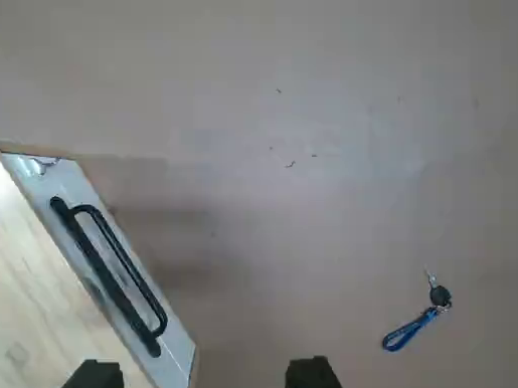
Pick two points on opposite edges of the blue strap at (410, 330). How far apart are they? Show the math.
Real span ≈ 9.8 cm
Edge pixels: (383, 348), (437, 313)
Apparent span = √((437 - 383)² + (348 - 313)²) = 64 px
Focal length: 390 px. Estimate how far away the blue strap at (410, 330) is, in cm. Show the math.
Depth = focal length × real span / apparent span = 390 × 9.8 / 64 = 59.7 cm
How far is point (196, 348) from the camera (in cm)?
59.7
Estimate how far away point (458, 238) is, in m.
0.574
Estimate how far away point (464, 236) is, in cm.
57.3
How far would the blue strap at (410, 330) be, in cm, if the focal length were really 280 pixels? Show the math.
Depth = focal length × real span / apparent span = 280 × 9.8 / 64 = 42.9 cm
